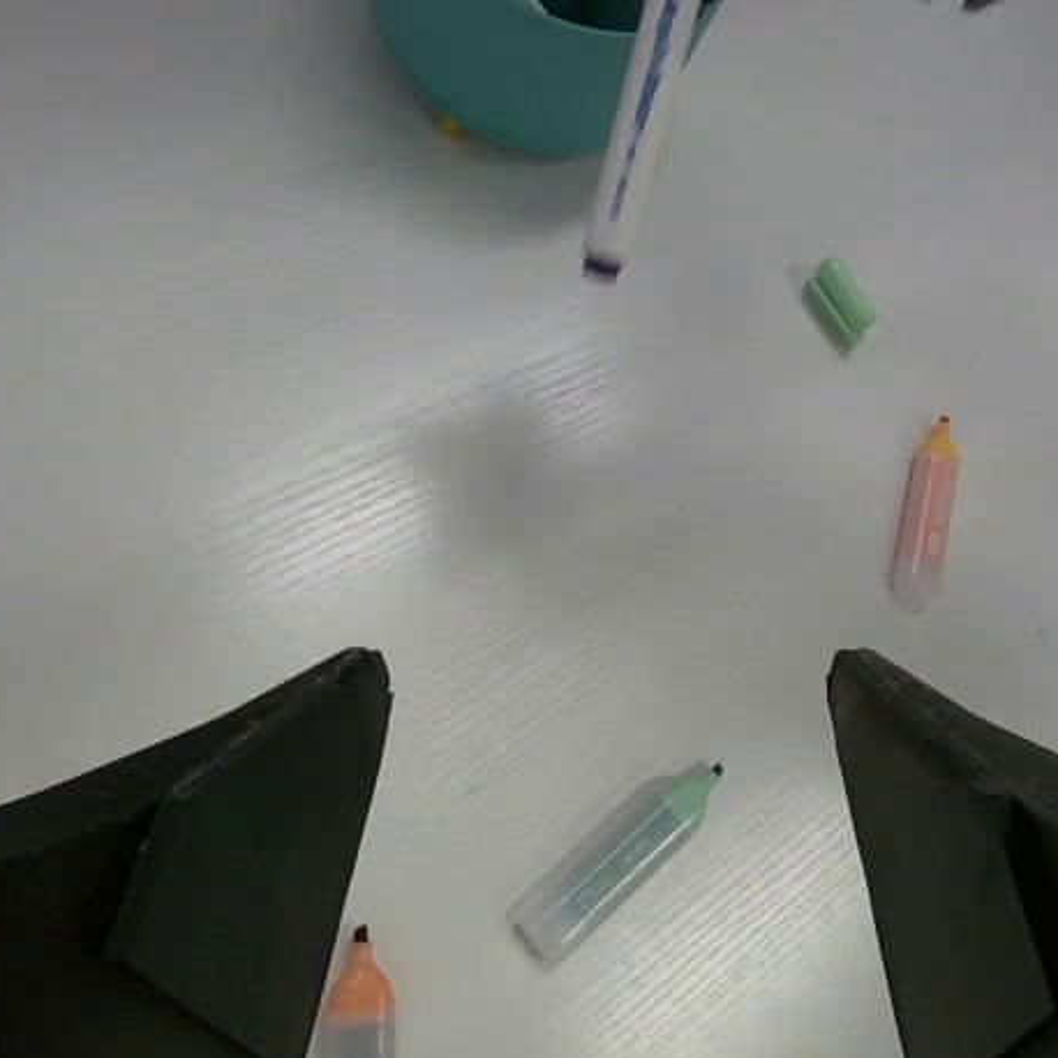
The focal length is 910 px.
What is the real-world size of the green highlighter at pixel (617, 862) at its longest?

approximately 10.2 cm

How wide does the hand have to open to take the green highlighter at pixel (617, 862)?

approximately 2.8 cm

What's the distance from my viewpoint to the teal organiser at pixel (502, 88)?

approximately 36.7 cm

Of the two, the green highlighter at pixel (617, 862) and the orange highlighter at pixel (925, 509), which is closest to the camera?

the green highlighter

